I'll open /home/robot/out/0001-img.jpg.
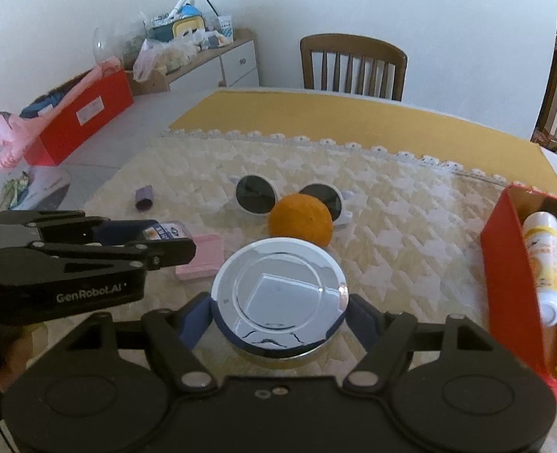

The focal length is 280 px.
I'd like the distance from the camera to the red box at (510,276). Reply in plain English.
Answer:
The distance between the camera and the red box at (510,276) comes out to 6.2 inches.
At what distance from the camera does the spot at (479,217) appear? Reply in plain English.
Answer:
The scene depth at the spot at (479,217) is 9.8 inches.
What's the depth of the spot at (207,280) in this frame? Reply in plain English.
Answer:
The distance between the camera and the spot at (207,280) comes out to 9.2 inches.
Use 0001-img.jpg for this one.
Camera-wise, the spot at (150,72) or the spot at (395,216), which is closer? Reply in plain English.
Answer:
When the spot at (150,72) and the spot at (395,216) are compared by distance to the camera, the closer is the spot at (395,216).
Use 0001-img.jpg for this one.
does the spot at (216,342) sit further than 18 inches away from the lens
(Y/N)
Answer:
N
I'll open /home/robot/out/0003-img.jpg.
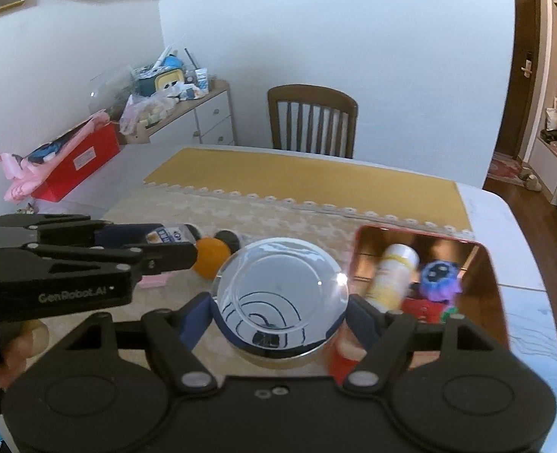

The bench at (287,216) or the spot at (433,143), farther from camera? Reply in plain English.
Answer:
From the camera's viewpoint, the farther of the bench at (287,216) and the spot at (433,143) is the spot at (433,143).
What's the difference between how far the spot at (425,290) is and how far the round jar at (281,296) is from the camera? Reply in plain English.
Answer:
The depth gap between the round jar at (281,296) and the farther spot at (425,290) is 6.2 inches.
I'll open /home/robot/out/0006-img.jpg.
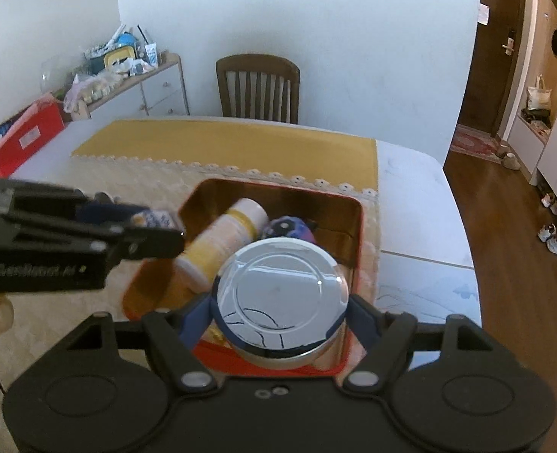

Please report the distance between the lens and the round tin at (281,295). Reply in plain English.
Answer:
The round tin at (281,295) lies at roughly 5.0 inches from the camera.
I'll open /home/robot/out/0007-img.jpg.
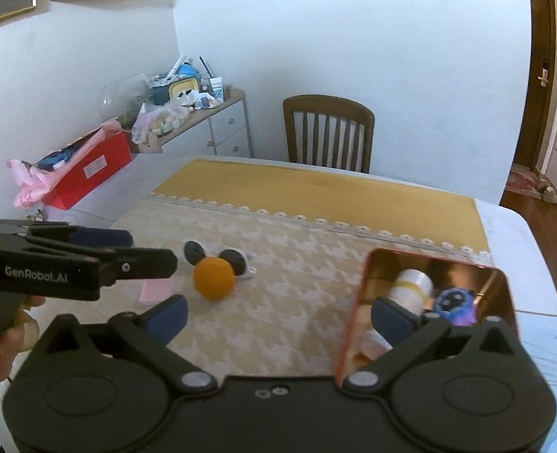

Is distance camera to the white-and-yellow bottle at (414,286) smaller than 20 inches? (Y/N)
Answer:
Y
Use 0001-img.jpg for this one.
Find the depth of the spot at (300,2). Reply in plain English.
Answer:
The range from the camera to the spot at (300,2) is 33.2 inches.
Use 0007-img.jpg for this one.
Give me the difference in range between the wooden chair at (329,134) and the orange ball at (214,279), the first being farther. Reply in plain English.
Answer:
Compared with the orange ball at (214,279), the wooden chair at (329,134) is farther from the lens by 33.2 inches.
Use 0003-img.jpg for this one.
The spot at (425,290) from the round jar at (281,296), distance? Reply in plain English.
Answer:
The 3D distance between the spot at (425,290) and the round jar at (281,296) comes to 9.1 inches.
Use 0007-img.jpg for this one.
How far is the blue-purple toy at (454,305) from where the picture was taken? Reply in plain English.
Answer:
The depth of the blue-purple toy at (454,305) is 9.5 inches.
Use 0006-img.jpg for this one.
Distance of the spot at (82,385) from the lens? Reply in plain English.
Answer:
The spot at (82,385) lies at roughly 1.7 inches from the camera.
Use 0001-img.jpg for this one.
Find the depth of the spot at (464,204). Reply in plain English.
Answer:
The distance between the lens and the spot at (464,204) is 10.4 inches.
